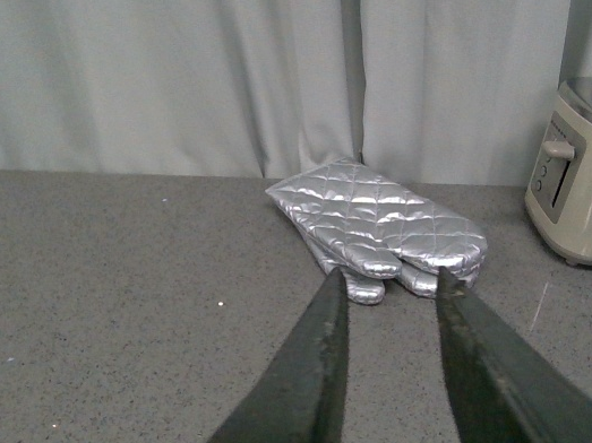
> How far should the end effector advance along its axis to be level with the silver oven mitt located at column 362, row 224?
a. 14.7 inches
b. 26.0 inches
a. 14.7 inches
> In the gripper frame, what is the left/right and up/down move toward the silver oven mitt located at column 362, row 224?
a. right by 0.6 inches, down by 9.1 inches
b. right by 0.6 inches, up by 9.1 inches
a. right by 0.6 inches, down by 9.1 inches
